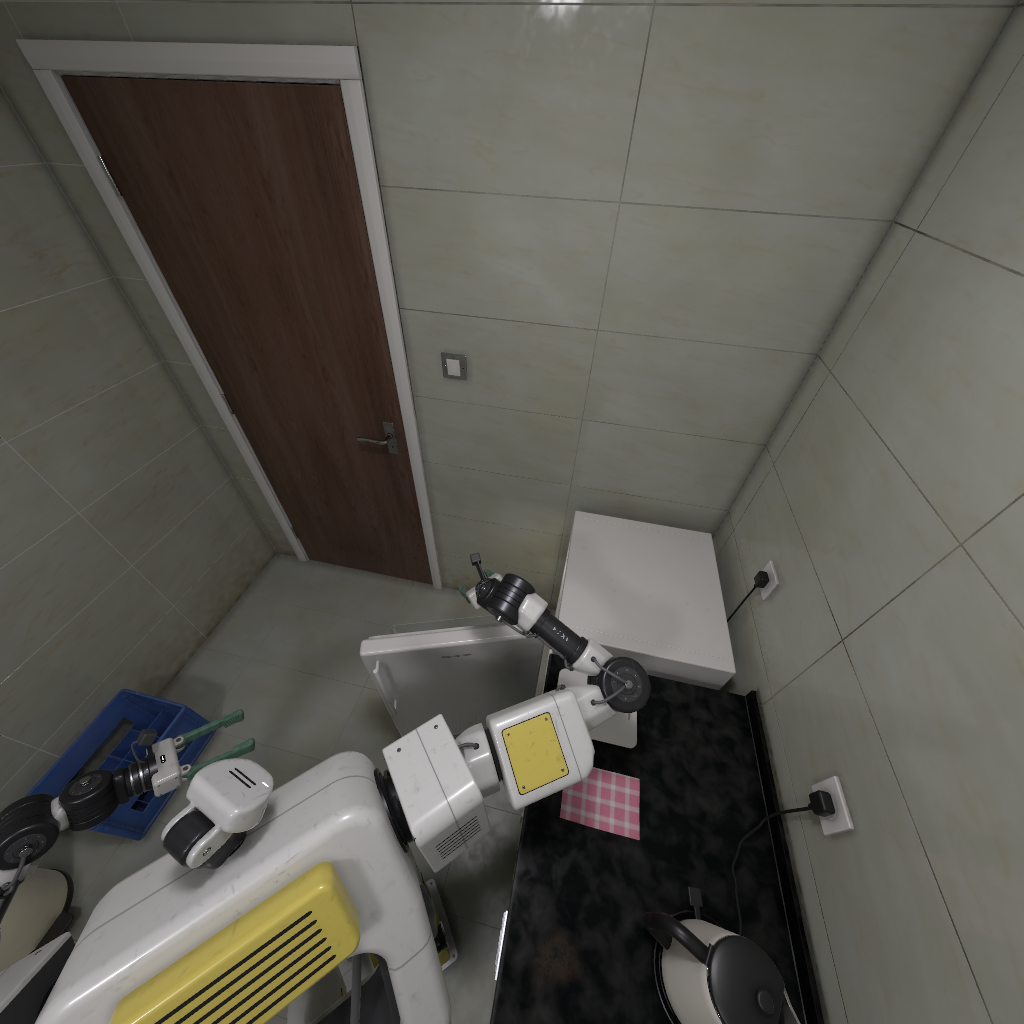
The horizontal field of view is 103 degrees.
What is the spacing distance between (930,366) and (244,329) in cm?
188.8

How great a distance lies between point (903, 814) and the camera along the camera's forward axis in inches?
25.10

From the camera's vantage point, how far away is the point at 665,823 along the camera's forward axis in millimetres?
939

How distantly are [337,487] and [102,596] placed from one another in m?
0.938

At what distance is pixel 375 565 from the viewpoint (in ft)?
7.631

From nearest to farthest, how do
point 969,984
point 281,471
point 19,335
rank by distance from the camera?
1. point 969,984
2. point 19,335
3. point 281,471

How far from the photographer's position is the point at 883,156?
0.837 metres

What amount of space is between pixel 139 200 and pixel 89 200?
193mm

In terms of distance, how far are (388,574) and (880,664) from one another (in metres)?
2.141

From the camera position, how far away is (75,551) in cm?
144.4

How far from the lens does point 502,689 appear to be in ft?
4.810

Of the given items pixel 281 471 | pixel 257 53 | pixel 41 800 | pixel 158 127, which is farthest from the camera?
pixel 281 471

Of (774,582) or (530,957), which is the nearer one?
(530,957)

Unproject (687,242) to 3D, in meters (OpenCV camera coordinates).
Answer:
(0.434, -0.667, 1.004)

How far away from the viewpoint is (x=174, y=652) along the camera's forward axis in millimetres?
1901

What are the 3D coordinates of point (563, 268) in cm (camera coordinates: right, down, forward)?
(14.0, -66.0, 110.1)

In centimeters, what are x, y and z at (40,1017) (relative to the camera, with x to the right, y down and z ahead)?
(-52.1, 55.9, 44.9)

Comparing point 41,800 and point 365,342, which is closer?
point 41,800

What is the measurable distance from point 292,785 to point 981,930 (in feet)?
3.161

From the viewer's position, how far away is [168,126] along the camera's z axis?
1.068m

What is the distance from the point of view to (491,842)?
1.529m

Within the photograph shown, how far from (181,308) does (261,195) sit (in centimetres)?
58.4

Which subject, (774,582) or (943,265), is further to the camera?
(774,582)
